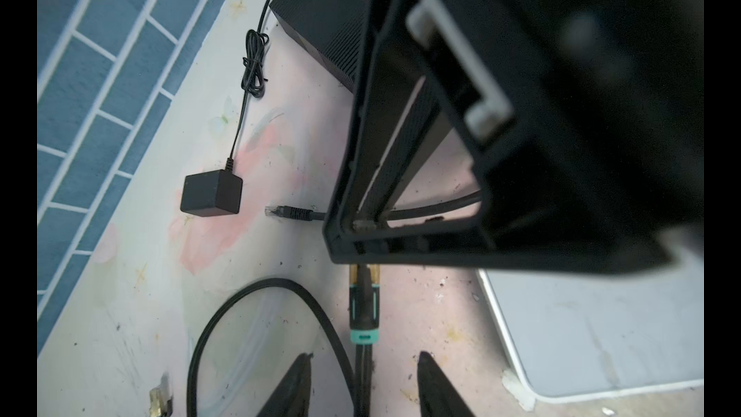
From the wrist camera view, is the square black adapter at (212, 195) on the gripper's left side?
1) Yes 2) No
1
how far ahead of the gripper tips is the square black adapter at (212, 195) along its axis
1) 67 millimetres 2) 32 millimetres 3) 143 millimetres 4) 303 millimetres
3
